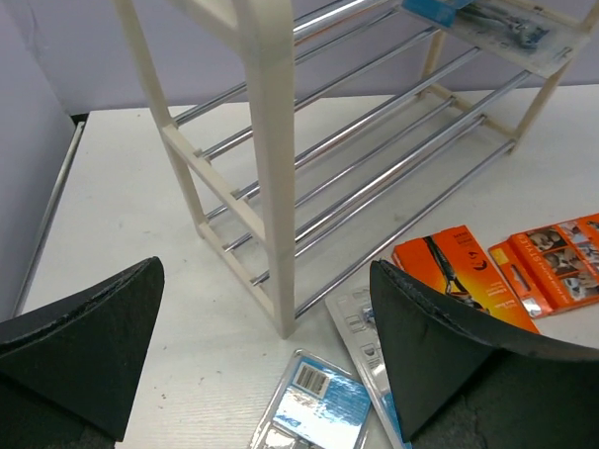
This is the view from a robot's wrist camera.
- The gripper should line up with the end blue box at (x=419, y=3); which way should it move sideways?
= right
- which direction does the orange pack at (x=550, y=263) need to be dragged to reach the end blue box at (x=419, y=3), right or left?
= left
- In this photo, would you say the end blue box at (x=419, y=3) is down or up from the orange pack?
= up
